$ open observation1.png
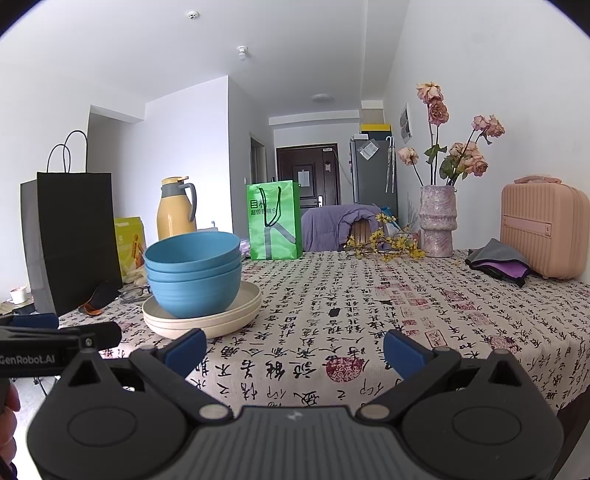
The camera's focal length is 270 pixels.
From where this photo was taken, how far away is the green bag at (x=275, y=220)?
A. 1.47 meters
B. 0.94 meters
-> B
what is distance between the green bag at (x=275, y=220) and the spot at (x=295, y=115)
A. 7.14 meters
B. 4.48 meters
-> B
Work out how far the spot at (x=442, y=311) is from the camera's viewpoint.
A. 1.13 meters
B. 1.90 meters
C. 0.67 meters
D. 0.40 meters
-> D
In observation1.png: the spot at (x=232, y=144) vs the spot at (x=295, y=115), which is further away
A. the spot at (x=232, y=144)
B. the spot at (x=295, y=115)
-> B
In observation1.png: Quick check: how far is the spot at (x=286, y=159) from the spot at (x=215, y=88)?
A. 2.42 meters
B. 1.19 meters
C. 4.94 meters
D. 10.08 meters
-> A
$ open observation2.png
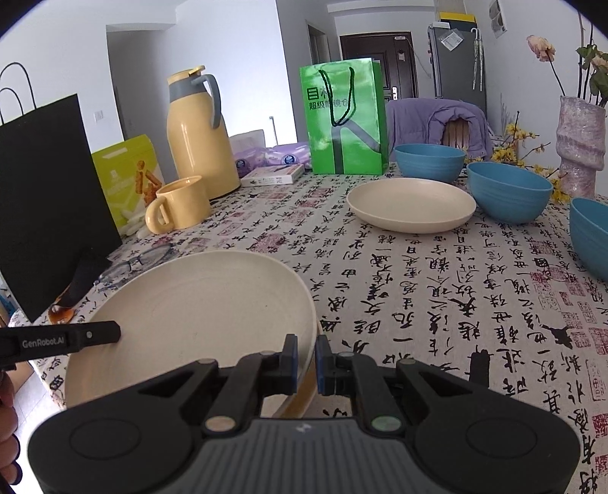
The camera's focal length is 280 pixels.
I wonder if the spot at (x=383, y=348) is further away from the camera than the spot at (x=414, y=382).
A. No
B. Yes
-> B
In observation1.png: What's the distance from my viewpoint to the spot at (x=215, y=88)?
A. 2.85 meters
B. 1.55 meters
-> A
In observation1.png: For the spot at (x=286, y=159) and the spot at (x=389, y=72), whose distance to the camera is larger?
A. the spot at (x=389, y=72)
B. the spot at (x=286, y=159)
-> B
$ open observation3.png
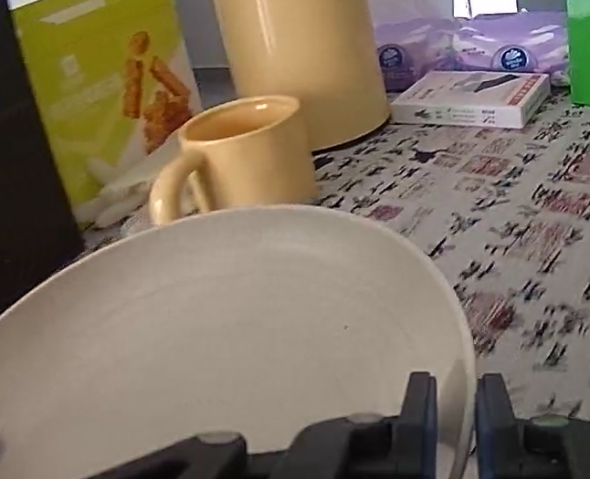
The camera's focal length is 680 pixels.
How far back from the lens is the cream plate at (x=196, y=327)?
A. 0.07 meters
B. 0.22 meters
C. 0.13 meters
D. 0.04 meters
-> B
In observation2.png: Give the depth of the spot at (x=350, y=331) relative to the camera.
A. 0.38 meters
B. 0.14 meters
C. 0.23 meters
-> C
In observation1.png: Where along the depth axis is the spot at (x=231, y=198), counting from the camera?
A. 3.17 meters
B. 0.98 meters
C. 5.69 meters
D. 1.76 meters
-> A
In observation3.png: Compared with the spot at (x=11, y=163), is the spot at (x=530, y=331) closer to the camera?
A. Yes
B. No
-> A
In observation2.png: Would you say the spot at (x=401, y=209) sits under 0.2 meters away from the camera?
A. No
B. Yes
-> A
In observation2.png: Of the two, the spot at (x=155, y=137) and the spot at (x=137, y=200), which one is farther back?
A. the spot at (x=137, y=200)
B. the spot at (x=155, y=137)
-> B
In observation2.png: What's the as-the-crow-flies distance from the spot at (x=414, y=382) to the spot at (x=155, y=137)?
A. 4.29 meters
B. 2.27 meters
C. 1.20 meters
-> A
